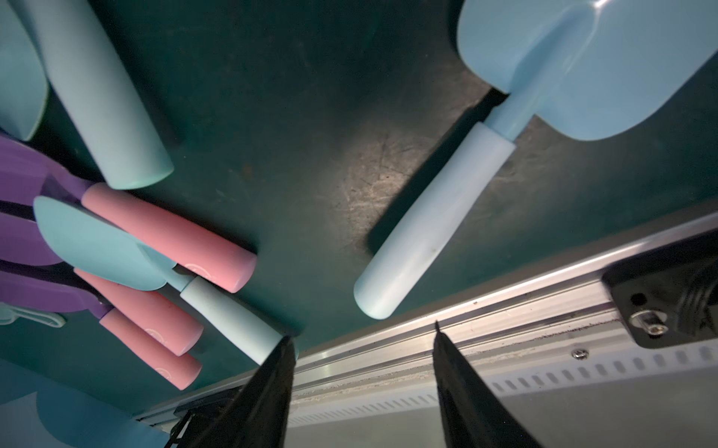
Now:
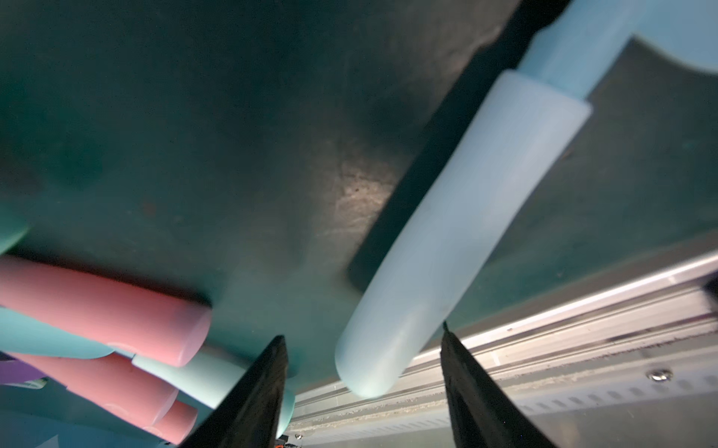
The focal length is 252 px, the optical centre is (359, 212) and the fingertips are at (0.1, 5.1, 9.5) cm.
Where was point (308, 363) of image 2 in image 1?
[314, 322]
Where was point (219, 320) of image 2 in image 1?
[256, 269]
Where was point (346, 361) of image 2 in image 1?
[362, 292]
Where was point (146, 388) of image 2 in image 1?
[180, 322]
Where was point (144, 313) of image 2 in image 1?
[216, 247]
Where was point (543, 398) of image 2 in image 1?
[498, 376]
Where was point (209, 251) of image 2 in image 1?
[272, 208]
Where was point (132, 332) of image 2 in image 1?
[204, 260]
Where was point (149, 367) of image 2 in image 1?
[193, 301]
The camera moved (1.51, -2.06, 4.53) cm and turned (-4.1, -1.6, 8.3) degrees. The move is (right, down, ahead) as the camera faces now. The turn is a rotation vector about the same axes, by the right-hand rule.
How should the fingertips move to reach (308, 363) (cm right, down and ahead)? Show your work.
In image 1: (314, 322)
Lens distortion: small
Without the rotation = (314, 322) rotated by (4.1, 1.6, -8.3) degrees = (337, 305)
Disparity in y = 305 - 363 = -58 px
Pixels from centre = 305 - 212 = 93 px
Depth = (focal length * move down - pixels from centre * move ahead) / disparity = (252 * (-2.06) - 93 * 4.53) / (-58) = (-519.12 - 421.29) / (-58) = -940.41 / (-58) = 16.2 cm
Right of the camera ~ -3.2 cm
Down from the camera ~ 9.1 cm
Offset = (right, down, depth) - fingertips = (-3.2, 9.1, 16.2) - (0.1, 5.1, 9.5) = (-3.3, 4.0, 6.7) cm
Between the fingers? no
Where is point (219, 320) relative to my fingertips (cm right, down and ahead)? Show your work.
In image 1: (256, 269)
Lens distortion: small
Without the rotation = (256, 269) rotated by (4.1, 1.6, -8.3) degrees = (273, 263)
Disparity in y = 263 - 320 = -57 px
Pixels from centre = 263 - 212 = 51 px
Depth = (focal length * move down - pixels from centre * move ahead) / disparity = (252 * (-2.06) - 51 * 4.53) / (-57) = (-519.12 - 231.03) / (-57) = -750.15 / (-57) = 13.2 cm
Right of the camera ~ -7.3 cm
Down from the camera ~ 5.3 cm
Offset = (right, down, depth) - fingertips = (-7.3, 5.3, 13.2) - (0.1, 5.1, 9.5) = (-7.4, 0.2, 3.7) cm
Between the fingers? no
